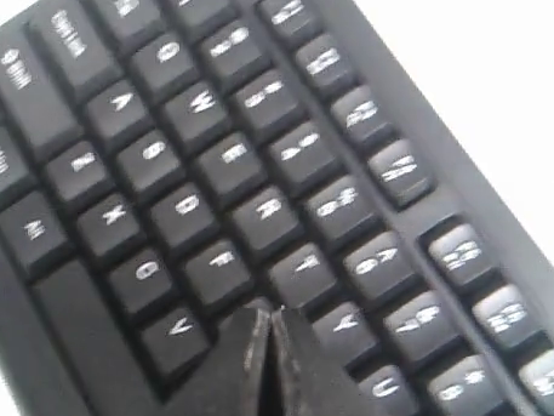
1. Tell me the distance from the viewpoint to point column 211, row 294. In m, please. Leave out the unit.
0.161
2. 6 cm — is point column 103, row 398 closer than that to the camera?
no
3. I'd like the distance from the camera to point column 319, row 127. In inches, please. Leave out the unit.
6.6
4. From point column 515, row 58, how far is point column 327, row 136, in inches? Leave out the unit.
2.6
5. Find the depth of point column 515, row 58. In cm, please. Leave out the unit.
18.5
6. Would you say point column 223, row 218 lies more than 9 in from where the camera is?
no
